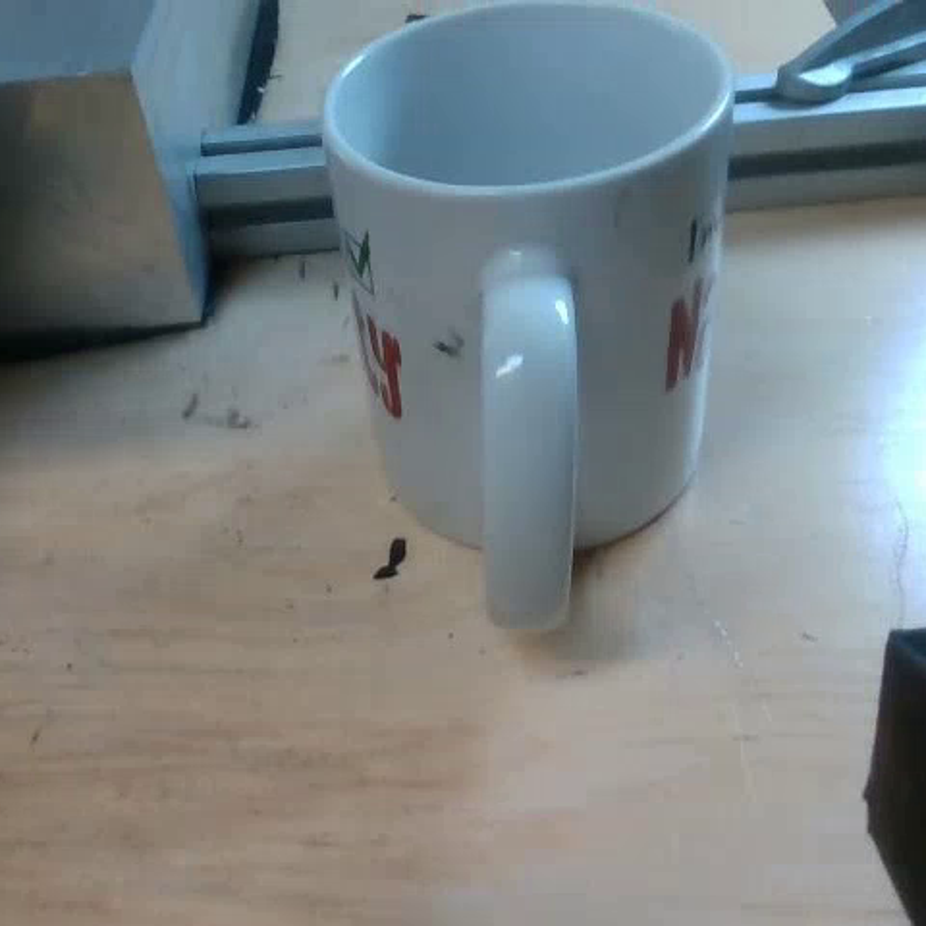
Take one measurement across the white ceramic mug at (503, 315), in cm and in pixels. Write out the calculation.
Physical span: about 7.6 cm
Opposite edges: (355, 315), (710, 315)
Apparent span = 710 - 355 = 355 px
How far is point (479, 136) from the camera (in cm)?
28.3
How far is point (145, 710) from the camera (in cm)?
26.0
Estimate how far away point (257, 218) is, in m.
0.373
